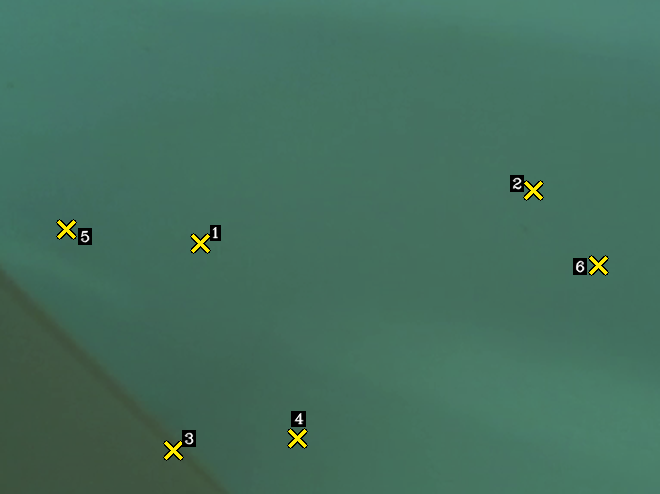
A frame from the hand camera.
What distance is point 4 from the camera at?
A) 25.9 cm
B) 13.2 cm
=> A
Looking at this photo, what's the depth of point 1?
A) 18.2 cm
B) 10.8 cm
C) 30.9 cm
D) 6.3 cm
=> C
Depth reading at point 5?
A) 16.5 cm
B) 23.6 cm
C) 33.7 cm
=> C
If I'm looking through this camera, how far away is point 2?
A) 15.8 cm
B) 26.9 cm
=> B
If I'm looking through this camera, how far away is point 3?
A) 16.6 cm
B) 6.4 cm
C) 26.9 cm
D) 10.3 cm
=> C
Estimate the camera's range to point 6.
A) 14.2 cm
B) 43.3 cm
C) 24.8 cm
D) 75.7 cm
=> C
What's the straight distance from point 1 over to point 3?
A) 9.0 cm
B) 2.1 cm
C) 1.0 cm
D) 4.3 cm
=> A
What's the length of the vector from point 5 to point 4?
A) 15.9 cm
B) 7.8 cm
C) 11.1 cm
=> A
